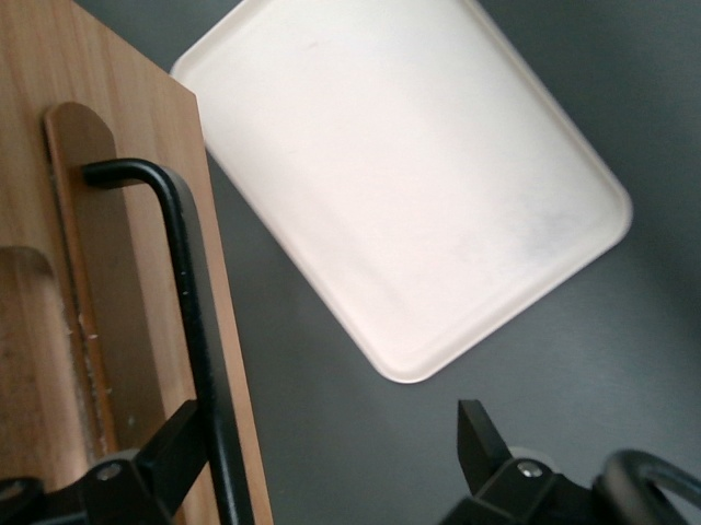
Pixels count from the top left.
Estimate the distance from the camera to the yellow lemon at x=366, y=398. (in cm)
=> Not in frame.
How far into the scene is the spot at pixel x=246, y=44, counting from the camera in cm?
=> 40.4 centimeters.
The spot at pixel x=668, y=324 closer than the spot at pixel x=481, y=408?
=> Nope.
